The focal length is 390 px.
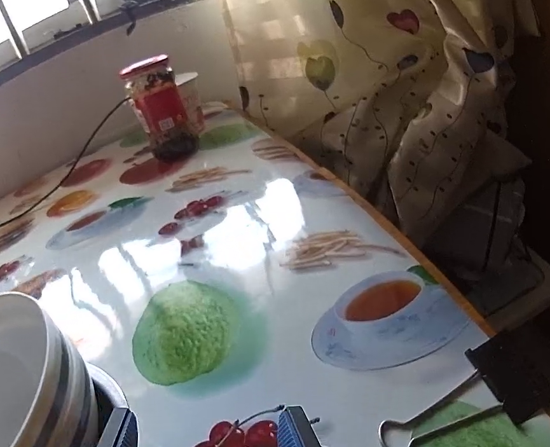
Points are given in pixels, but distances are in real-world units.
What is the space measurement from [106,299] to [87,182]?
307mm

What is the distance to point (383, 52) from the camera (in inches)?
20.89

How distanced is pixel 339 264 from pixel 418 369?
0.313 ft

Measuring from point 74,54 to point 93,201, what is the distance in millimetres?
325

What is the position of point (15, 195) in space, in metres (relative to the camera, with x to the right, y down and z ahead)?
(-0.458, -0.075, 0.596)

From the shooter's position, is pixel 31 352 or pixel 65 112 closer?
pixel 31 352

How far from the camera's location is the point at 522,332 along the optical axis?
23.53 inches

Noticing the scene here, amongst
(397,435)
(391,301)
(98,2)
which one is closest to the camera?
(397,435)

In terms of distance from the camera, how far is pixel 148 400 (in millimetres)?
197

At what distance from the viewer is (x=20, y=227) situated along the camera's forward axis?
18.17 inches

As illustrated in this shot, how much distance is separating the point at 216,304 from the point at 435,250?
48.5 centimetres

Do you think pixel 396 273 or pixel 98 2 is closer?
pixel 396 273

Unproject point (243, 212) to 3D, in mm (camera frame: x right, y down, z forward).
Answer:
(-27, -9, 341)

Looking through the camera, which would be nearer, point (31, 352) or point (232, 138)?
point (31, 352)

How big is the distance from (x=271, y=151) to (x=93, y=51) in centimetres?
40.3

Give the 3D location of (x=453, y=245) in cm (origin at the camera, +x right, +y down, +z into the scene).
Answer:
(29.9, 2.2, 60.8)

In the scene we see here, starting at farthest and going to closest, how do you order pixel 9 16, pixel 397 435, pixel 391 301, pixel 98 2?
pixel 98 2
pixel 9 16
pixel 391 301
pixel 397 435

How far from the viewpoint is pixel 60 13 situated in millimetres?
591

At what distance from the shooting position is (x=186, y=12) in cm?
62.0

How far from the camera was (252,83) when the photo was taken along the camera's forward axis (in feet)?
1.996

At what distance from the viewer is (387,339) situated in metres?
0.204

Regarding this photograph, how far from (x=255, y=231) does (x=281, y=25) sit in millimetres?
359

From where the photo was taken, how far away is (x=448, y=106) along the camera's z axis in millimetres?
483
